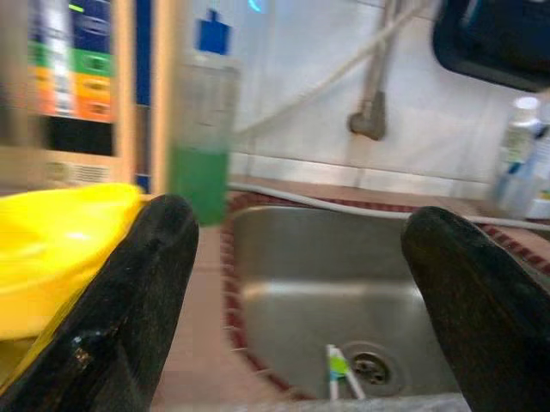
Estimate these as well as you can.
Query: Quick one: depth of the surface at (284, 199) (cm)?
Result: 48.9
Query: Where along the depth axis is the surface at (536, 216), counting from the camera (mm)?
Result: 581
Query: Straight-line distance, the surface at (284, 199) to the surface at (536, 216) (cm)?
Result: 44.4
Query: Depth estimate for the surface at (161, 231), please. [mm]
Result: 79
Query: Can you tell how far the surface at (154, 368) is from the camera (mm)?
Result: 72
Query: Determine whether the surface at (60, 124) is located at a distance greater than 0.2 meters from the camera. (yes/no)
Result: yes
